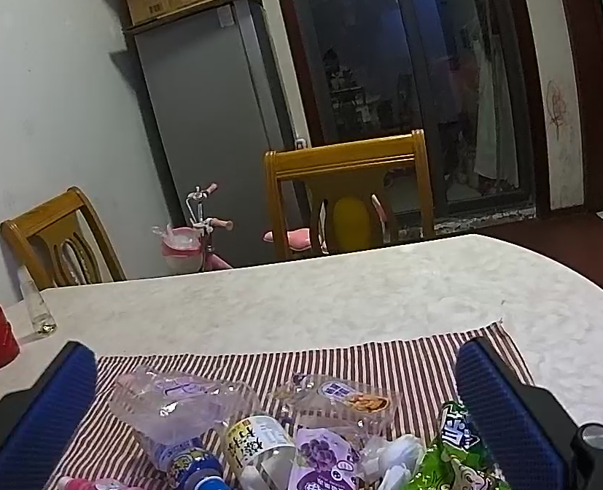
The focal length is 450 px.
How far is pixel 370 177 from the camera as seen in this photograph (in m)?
1.07

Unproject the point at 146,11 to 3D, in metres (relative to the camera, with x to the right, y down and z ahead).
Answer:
(-0.738, -1.119, 1.846)

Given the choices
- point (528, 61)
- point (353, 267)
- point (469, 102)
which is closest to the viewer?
point (353, 267)

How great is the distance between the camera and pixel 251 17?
180.1cm

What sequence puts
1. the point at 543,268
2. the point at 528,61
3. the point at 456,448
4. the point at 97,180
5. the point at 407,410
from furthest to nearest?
1. the point at 528,61
2. the point at 97,180
3. the point at 543,268
4. the point at 407,410
5. the point at 456,448

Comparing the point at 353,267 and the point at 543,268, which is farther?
the point at 353,267

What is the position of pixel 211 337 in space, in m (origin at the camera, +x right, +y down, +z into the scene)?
(-0.142, 0.150, 0.696)

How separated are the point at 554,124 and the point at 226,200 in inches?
84.38

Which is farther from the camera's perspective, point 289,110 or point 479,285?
point 289,110

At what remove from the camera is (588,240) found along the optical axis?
2288 millimetres

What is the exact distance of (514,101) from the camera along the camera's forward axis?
265.3 cm

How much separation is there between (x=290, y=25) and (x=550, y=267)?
235.5cm

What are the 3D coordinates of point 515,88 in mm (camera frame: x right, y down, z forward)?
(1439, -1017, 2610)

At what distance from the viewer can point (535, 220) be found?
273.1cm

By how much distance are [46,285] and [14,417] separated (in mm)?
1272

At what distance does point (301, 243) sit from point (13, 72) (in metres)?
1.18

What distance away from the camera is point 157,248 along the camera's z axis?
2.09 meters

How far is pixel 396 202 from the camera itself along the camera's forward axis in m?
1.10

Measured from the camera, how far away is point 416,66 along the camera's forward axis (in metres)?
2.65

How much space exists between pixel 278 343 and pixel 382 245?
0.54m

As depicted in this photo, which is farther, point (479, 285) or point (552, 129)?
point (552, 129)

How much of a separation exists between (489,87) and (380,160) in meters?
2.18

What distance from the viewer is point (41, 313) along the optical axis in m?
0.79
